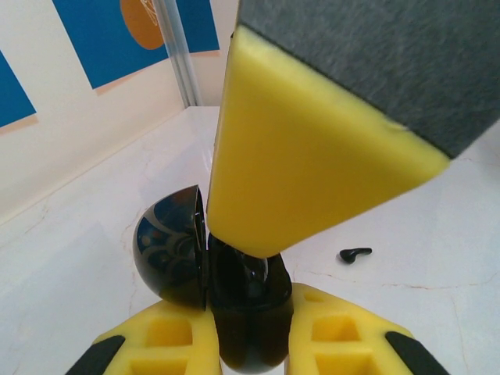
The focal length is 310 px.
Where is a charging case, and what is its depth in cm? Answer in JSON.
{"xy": [250, 324], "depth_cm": 6.8}
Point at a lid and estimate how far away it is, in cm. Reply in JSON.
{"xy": [168, 250], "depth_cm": 6.7}
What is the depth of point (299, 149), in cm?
4.5
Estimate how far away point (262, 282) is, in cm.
7.1
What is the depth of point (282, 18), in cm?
4.1
